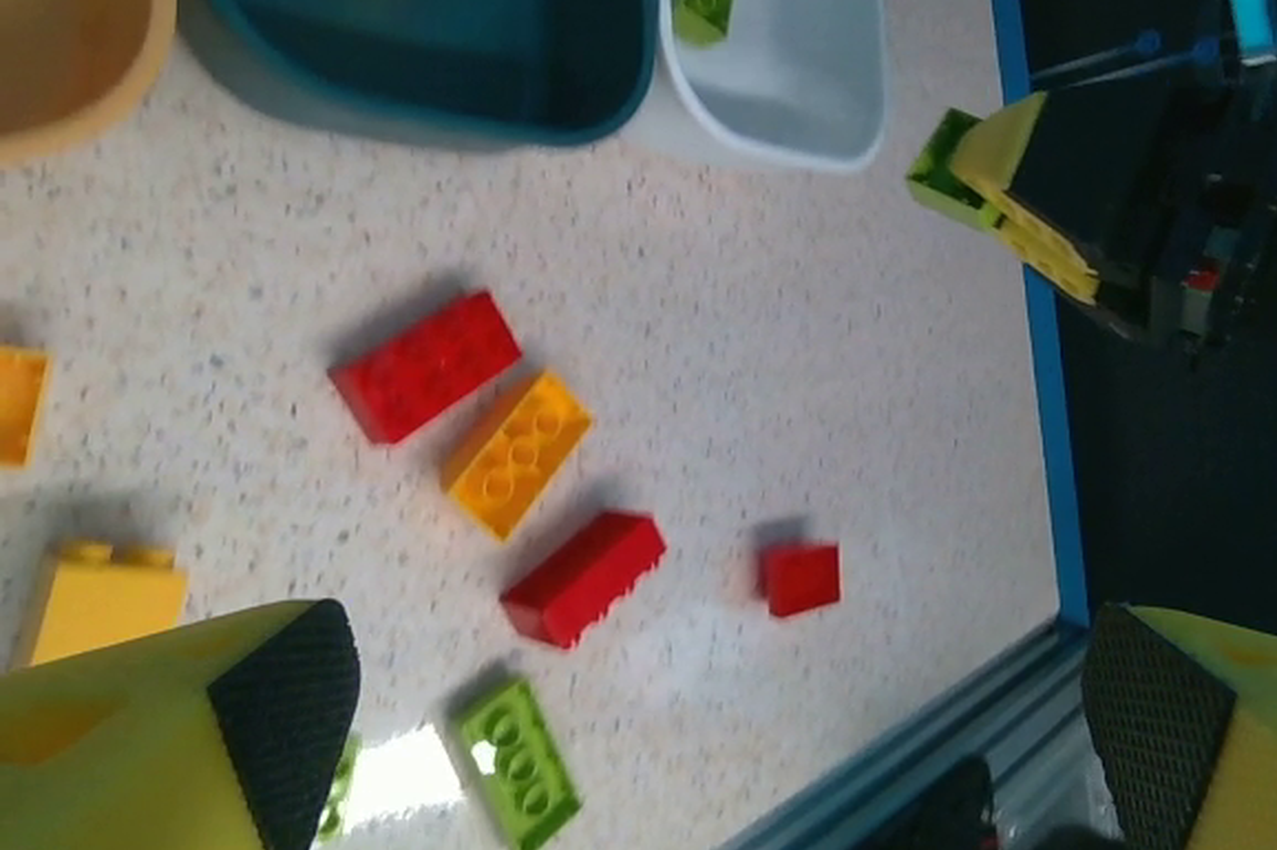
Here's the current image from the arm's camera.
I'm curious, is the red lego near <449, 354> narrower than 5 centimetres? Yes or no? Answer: Yes.
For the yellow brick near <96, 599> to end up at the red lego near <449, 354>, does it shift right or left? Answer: Right.
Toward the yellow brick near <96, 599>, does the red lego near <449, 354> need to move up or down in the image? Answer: Down.
